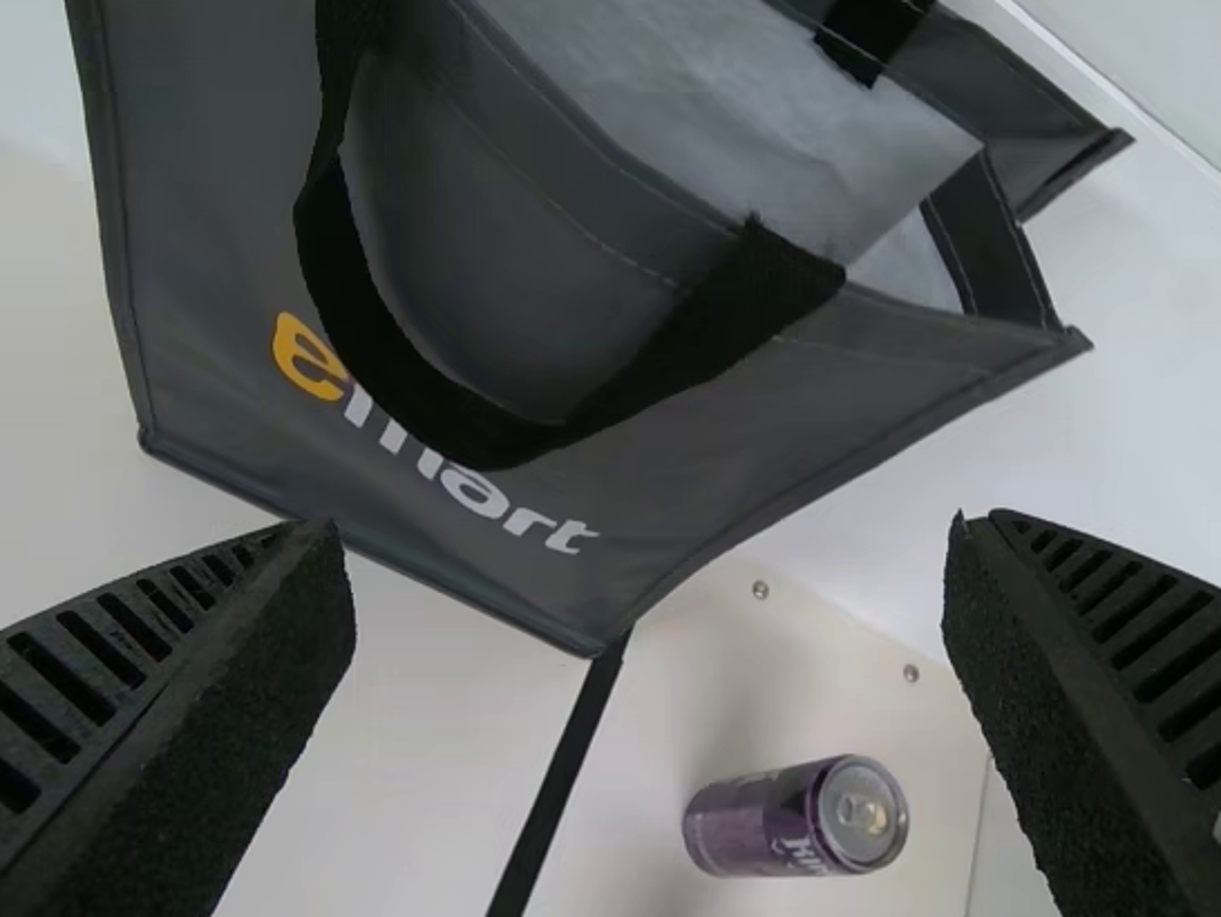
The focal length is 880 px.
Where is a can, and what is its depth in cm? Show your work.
Location: (794, 819)
Endpoints: (788, 768), (801, 874)
Apparent size = sqrt((801 - 788)**2 + (874 - 768)**2) = 107 px
True size ~ 5.3 cm
Depth = focal length * true size / apparent size = 880 * 5.3 / 107 = 43.6 cm
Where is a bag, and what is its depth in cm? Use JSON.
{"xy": [531, 240], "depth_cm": 22.8}
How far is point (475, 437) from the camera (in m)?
0.293
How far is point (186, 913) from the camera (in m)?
0.076
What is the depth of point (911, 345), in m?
0.236
